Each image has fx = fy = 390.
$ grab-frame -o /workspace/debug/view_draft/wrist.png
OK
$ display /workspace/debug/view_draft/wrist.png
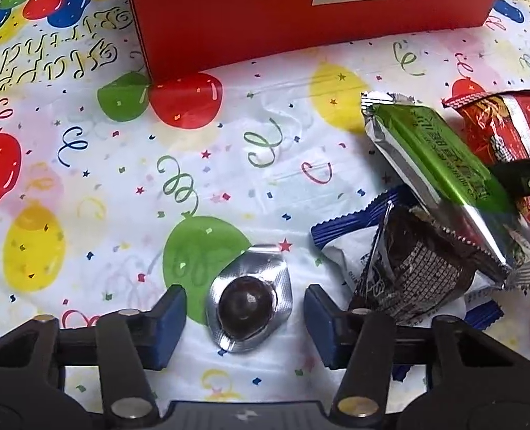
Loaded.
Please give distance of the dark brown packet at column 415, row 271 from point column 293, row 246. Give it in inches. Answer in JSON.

{"value_in": 2.7}

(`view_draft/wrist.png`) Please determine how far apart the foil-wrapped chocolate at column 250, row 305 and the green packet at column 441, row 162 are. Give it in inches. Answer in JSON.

{"value_in": 4.3}

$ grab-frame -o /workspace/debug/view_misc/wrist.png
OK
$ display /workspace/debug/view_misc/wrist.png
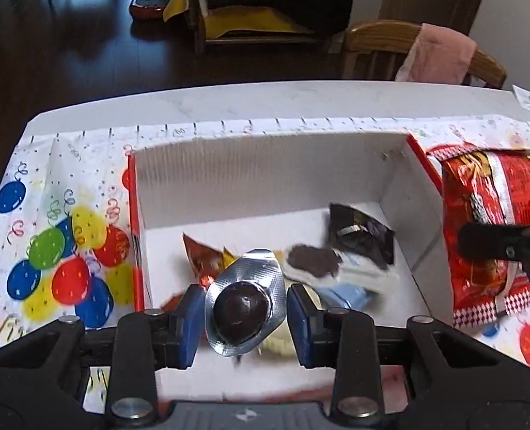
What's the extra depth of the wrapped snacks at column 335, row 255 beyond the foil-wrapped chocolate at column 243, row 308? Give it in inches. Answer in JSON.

{"value_in": 9.0}

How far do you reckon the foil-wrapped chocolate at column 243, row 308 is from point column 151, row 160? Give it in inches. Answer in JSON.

{"value_in": 8.6}

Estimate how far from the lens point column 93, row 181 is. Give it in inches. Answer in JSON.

{"value_in": 16.8}

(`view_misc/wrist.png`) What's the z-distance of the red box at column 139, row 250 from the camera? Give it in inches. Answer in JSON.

{"value_in": 10.4}

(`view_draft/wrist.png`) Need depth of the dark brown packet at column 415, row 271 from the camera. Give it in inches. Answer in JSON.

{"value_in": 5.0}

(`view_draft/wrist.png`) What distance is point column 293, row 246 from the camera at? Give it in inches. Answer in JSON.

{"value_in": 7.1}

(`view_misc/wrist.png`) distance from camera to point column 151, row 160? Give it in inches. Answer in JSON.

{"value_in": 12.9}

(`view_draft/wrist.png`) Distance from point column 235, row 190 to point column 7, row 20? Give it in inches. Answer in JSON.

{"value_in": 10.5}

